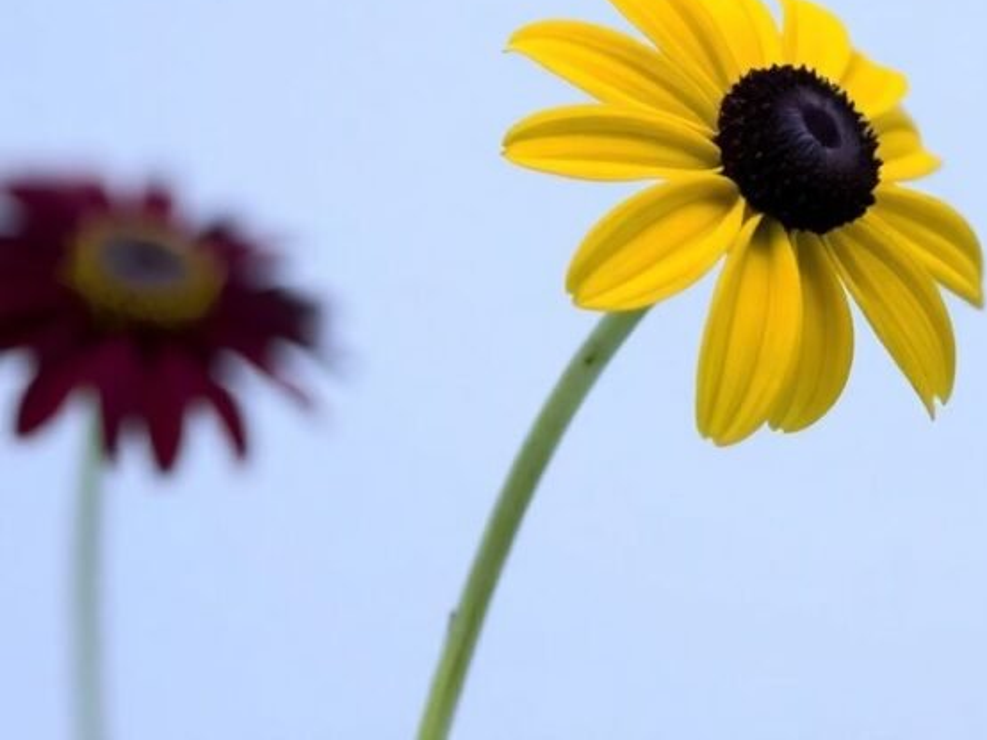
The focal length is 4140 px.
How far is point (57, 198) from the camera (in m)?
0.623
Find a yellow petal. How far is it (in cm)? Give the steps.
Position in the image: (750, 334)
Edges: (727, 443), (774, 220)
Size in pixels = sqrt((774 - 727)^2 + (443 - 220)^2) = 228 px
Actual size ≈ 2.5 cm
Depth = focal length * actual size / size in pixels = 4140 * 2.5 / 228 = 45.4 cm
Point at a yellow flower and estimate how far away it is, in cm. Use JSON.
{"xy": [750, 189], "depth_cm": 45.6}
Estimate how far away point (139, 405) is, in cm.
57.3
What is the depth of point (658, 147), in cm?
45.4
